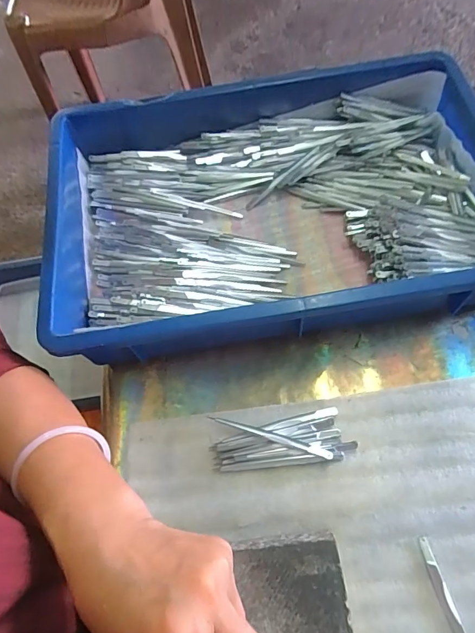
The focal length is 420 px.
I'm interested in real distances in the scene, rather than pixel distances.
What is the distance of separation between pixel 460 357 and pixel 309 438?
16.2 centimetres

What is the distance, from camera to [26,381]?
1.056 ft

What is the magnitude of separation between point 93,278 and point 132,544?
0.295 meters

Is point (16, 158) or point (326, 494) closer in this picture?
point (326, 494)

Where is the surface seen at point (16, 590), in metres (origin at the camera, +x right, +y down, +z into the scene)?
(-0.115, 0.143, 0.204)

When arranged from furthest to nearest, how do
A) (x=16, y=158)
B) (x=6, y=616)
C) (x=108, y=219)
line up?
(x=16, y=158), (x=108, y=219), (x=6, y=616)

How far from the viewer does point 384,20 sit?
5.297ft

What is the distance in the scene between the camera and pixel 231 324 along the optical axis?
0.338 meters

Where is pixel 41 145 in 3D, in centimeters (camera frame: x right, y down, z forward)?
(-65.5, -55.5, 149.2)

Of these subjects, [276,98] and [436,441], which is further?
[276,98]

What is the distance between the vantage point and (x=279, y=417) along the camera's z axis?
361 mm

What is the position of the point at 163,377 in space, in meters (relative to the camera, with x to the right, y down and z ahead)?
(-0.070, 0.061, 0.397)

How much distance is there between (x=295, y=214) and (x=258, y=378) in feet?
0.639

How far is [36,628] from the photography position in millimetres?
217

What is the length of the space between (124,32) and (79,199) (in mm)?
696

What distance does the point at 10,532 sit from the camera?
224 mm

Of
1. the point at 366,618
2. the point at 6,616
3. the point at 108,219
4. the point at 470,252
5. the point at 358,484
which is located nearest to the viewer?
the point at 6,616

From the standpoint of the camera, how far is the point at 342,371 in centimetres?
38.0

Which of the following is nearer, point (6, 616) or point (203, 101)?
point (6, 616)

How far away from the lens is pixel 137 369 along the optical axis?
40.2 cm

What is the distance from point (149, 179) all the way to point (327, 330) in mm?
261

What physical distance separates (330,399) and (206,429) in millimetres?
115

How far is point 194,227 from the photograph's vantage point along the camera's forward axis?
46.0 centimetres
